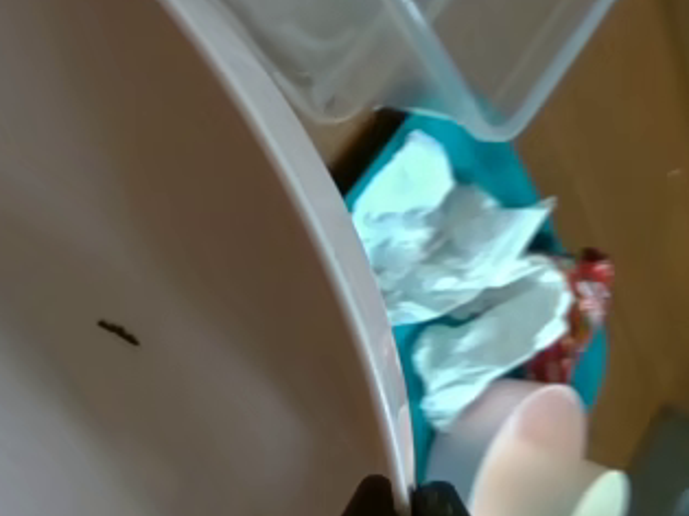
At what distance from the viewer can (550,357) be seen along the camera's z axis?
0.44m

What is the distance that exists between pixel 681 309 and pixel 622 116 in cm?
24.2

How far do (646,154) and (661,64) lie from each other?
6.8cm

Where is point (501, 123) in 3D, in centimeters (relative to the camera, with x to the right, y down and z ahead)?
(5.5, -4.7, 24.4)

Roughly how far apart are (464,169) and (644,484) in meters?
0.41

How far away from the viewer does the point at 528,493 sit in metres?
0.40

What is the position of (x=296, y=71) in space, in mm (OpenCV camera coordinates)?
(-20, -78, 301)

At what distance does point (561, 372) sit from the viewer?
45.1 centimetres

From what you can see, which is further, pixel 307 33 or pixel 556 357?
pixel 556 357

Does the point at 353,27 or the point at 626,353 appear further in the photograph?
the point at 626,353

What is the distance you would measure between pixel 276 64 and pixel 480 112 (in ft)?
0.32

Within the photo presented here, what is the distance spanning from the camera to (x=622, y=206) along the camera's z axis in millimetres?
526

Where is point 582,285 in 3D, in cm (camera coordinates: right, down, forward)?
(14.1, 1.6, 40.9)

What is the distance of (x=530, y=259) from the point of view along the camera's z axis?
0.37 metres

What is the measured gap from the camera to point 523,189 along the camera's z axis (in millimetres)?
410

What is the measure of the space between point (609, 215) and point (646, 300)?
0.392 ft

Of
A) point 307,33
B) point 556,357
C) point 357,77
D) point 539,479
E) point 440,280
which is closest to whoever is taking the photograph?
point 307,33

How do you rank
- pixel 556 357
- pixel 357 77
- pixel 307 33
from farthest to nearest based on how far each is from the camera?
pixel 556 357 → pixel 357 77 → pixel 307 33

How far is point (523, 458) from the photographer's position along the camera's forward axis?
419 millimetres

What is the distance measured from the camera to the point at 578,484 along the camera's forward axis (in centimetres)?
39.7

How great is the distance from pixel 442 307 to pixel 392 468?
268mm

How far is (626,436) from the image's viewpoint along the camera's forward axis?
62.5 centimetres

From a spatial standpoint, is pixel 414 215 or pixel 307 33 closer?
pixel 307 33
